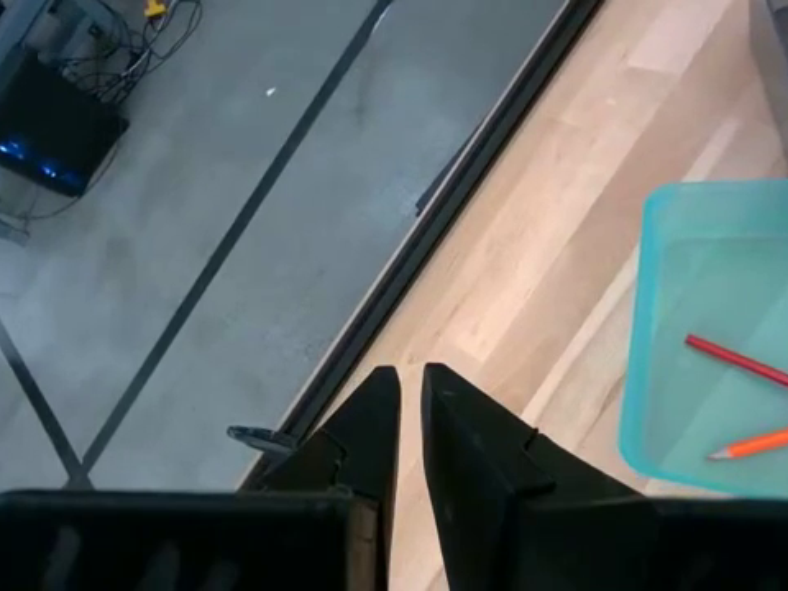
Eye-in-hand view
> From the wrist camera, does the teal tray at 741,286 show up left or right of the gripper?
right
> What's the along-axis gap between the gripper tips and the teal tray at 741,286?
25.3 centimetres
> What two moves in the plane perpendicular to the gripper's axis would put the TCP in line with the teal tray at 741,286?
right: 25.6 centimetres, then down: 6.0 centimetres
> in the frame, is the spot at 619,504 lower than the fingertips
yes
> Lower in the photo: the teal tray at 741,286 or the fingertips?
the fingertips
